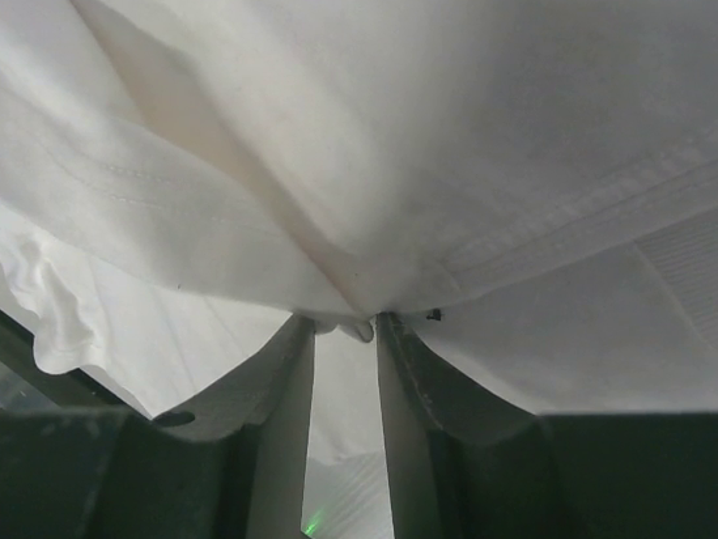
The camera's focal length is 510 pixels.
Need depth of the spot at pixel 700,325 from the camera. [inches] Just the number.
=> 3.8
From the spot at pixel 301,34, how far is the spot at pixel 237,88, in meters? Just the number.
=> 0.024
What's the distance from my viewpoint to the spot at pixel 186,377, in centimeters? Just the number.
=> 27.0
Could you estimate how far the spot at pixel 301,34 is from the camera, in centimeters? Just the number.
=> 9.8
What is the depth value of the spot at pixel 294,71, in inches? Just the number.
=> 4.1
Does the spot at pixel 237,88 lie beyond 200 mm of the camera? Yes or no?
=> No.
